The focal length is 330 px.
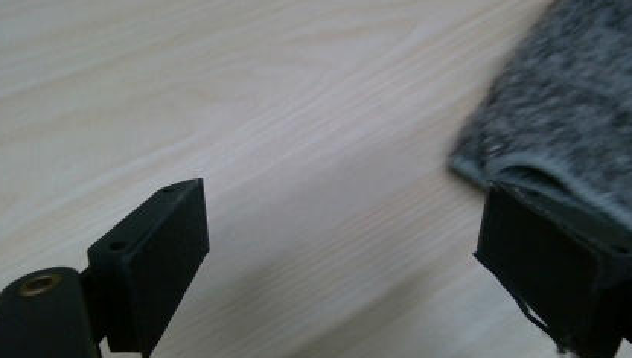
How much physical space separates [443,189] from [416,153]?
20 mm

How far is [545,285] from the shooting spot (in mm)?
72

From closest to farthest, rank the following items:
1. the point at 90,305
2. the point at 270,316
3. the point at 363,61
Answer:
1. the point at 90,305
2. the point at 270,316
3. the point at 363,61

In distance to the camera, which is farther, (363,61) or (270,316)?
(363,61)

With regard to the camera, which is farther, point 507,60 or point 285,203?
point 507,60

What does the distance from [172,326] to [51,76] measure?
13.5 centimetres

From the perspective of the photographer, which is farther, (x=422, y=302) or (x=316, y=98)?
(x=316, y=98)

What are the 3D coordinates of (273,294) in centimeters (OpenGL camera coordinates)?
(-1.6, -4.2, -12.0)

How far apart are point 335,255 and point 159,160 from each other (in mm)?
85

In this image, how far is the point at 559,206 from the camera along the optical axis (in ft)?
0.245

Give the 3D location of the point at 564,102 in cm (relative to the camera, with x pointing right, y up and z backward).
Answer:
(10.1, 3.1, -13.4)

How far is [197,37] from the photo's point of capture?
0.171m

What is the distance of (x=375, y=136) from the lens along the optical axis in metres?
0.149

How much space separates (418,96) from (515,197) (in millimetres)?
90

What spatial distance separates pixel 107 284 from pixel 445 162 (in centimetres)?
13.0

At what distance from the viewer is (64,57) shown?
0.536 ft

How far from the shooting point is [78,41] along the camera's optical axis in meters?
0.168

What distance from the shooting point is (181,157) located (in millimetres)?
142

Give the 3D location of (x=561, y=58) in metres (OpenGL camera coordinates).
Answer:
(0.107, 0.052, -0.143)

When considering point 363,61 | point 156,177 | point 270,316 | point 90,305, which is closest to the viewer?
point 90,305

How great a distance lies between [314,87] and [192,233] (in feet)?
0.326

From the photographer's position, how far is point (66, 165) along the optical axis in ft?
0.456

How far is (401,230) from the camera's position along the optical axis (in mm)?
132
